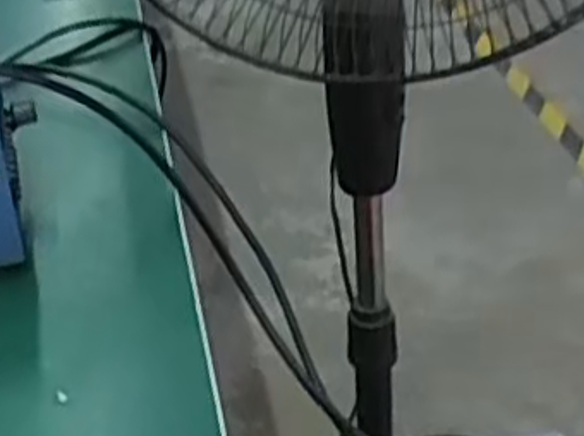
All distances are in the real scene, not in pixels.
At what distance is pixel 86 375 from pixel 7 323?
0.159 ft

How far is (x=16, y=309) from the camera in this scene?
0.450m

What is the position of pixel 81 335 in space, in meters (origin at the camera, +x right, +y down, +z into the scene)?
(-0.089, 0.050, 0.436)

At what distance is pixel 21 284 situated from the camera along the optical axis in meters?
0.465

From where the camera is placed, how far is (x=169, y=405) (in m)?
0.400

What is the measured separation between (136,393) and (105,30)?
33.5 centimetres

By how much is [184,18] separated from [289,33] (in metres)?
0.071

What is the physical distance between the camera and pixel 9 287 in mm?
459

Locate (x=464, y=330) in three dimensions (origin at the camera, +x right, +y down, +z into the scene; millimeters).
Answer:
(245, 163, 1561)

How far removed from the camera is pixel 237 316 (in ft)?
5.044

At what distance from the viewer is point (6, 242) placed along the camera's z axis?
0.457m

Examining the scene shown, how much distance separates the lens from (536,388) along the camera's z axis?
5.110ft

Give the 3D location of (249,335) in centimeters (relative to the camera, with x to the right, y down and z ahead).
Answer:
(-6.3, 17.2, 153.8)

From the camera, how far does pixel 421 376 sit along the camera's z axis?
4.983 feet

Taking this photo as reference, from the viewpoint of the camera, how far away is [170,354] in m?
0.421
